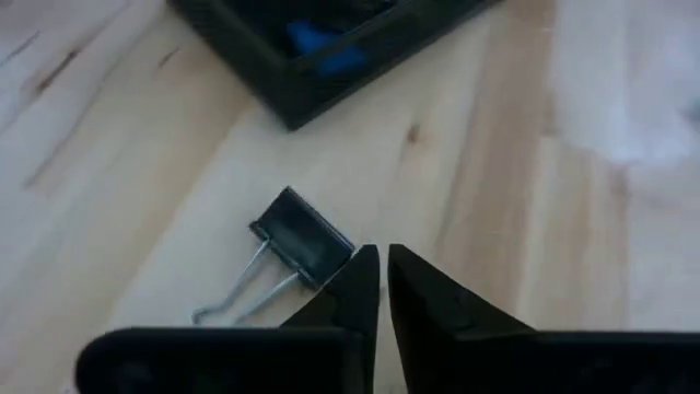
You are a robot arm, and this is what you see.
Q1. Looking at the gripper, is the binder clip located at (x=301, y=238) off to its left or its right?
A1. left

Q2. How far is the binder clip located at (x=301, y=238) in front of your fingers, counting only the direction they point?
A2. 2 cm

